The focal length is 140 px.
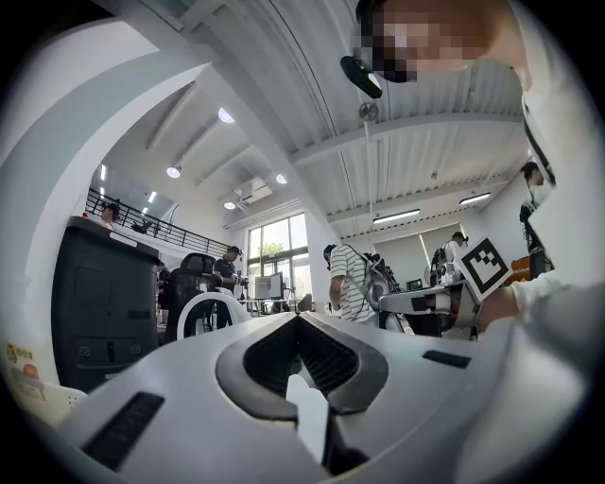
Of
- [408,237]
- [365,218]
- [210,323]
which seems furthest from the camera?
[408,237]

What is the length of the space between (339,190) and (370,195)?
0.63m

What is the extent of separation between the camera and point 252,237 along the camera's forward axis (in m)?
7.54

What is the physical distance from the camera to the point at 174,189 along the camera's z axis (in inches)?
189.05

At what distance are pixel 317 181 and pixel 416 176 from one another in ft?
6.97

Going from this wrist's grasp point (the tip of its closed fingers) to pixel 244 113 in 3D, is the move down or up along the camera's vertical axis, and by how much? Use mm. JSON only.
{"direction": "up", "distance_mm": 1301}

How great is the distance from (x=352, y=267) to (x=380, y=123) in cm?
189.7

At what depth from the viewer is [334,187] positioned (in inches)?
104.74

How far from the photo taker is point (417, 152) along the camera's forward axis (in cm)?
179.3

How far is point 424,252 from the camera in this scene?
4110 mm

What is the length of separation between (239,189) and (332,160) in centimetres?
525.1

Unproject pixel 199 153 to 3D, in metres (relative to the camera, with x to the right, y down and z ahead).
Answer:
(-4.107, -3.609, 4.564)

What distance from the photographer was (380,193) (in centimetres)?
288.6

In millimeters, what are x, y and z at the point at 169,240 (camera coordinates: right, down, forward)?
(-5474, -46, 4737)

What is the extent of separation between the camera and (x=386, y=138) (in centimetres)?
163.8

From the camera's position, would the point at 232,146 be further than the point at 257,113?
Yes

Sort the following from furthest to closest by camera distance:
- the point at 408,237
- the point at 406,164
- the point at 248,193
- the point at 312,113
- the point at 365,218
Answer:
the point at 248,193
the point at 408,237
the point at 365,218
the point at 406,164
the point at 312,113

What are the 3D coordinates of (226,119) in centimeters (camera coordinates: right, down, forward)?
(-210.6, -348.3, 304.1)

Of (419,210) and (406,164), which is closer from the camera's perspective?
(406,164)

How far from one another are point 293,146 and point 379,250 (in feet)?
15.13

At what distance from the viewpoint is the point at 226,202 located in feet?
20.98

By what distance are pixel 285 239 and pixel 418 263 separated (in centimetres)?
550.7

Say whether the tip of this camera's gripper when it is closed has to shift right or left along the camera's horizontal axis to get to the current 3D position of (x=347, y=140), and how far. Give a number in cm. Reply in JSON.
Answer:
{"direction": "right", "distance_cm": 58.6}

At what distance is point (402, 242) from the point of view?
456.5 cm

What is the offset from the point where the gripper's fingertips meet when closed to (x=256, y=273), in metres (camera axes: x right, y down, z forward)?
(-2.183, 1.539, 6.705)

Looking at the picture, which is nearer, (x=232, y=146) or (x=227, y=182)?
(x=232, y=146)

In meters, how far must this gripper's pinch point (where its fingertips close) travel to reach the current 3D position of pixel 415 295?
0.15
